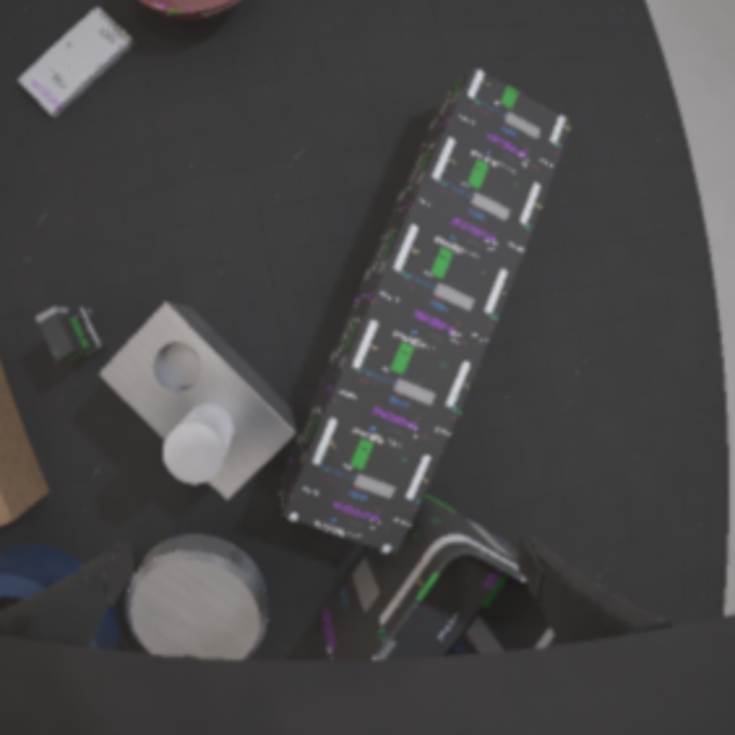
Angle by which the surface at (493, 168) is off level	0 deg
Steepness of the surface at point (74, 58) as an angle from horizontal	0 deg
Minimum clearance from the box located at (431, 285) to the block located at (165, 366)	0.4 inches
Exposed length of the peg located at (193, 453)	2.0 inches
